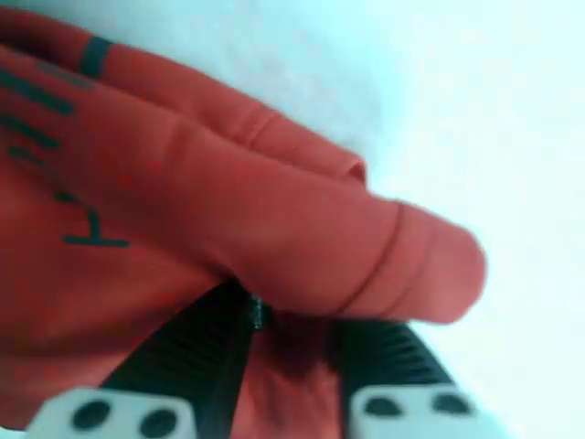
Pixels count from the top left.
Input: Is pixel (73,355) less than 30 centimetres from the camera? Reply YES or NO.
Output: YES
Input: Say the depth of pixel (207,405). I need it in cm.
Output: 8.0
Input: Give an estimate of the distance between pixel (150,349) and pixel (73,355). I need it in cm.
Output: 4.7
